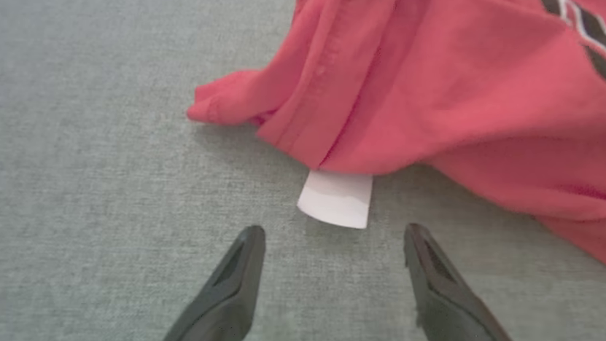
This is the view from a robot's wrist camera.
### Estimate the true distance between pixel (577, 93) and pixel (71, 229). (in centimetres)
16.7 centimetres

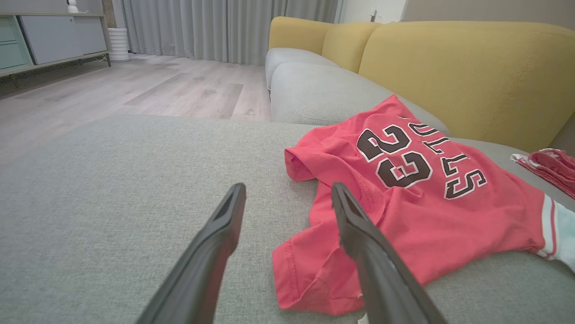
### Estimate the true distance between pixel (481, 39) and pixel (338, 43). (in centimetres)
153.5 centimetres

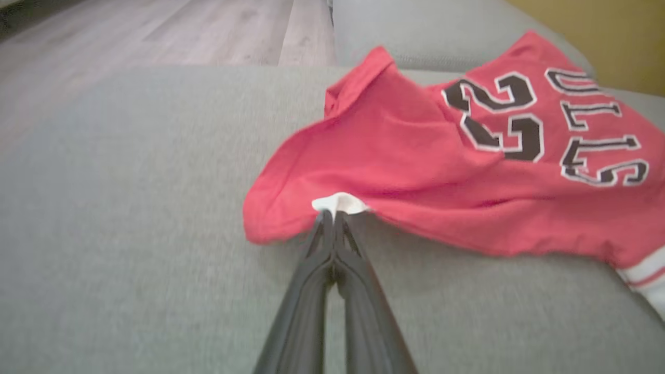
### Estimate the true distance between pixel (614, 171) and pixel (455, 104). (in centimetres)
12.6 centimetres

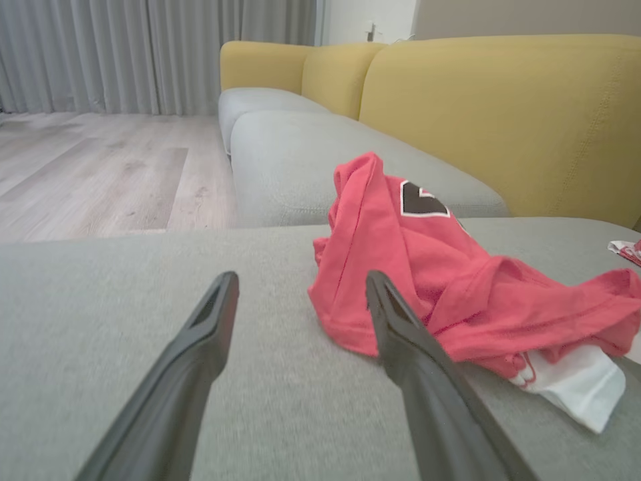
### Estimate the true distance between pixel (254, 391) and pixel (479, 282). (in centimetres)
17.2 centimetres

